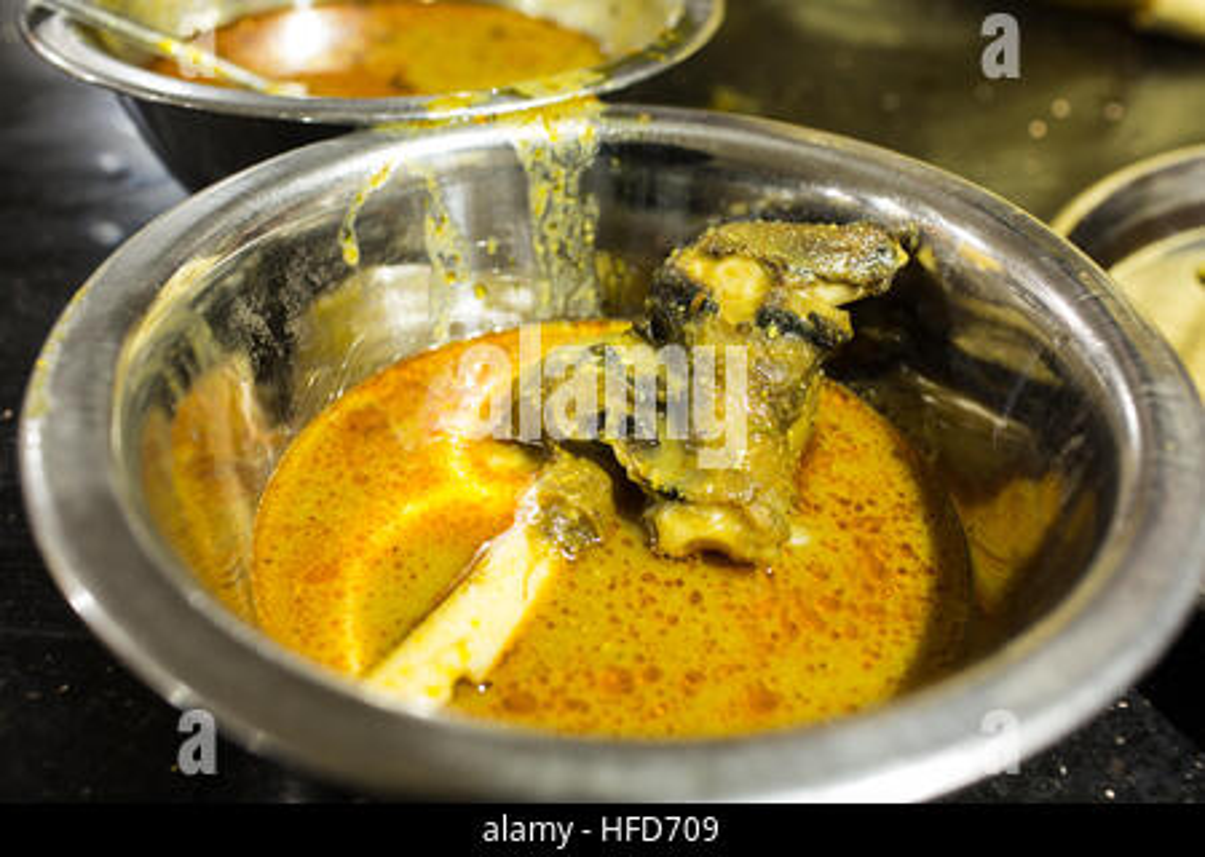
**Please tell me the depth of the meat piece near (737, 378) as seen from the camera.
A. 5.8in B. 13.3in C. 8.8in**
C

**Is the point at (724, 472) nearer to the camera than the point at (28, 290), or the other way round?
A. the point at (28, 290) B. the point at (724, 472)**
B

**How far away does the point at (274, 178) sit from the point where this was shot?
A. 25.2in B. 12.8in C. 18.0in D. 9.1in**
D

**What's the depth to the point at (606, 528)?
A. 25.3in B. 8.9in C. 5.3in D. 15.0in**
B

**How far from the meat piece near (737, 378) is the point at (274, 178)?
A. 4.9in B. 3.1in**
B

